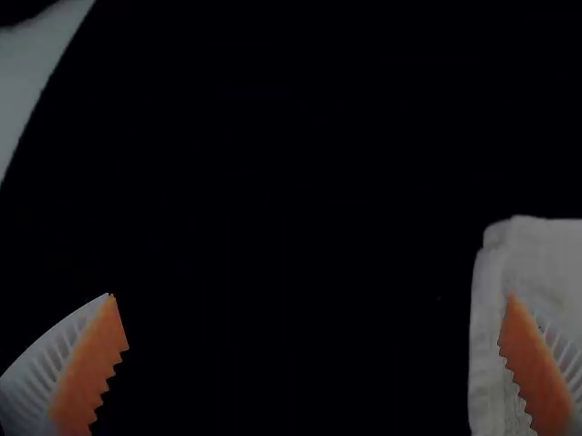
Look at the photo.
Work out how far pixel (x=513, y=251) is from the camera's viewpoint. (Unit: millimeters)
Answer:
253 mm
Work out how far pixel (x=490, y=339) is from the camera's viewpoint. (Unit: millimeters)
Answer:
231 mm
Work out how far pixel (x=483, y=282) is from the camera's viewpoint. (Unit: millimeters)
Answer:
248 mm
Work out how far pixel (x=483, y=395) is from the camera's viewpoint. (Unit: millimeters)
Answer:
216 mm
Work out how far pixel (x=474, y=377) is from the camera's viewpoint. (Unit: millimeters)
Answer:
223 mm
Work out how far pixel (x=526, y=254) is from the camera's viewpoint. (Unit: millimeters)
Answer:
254 mm
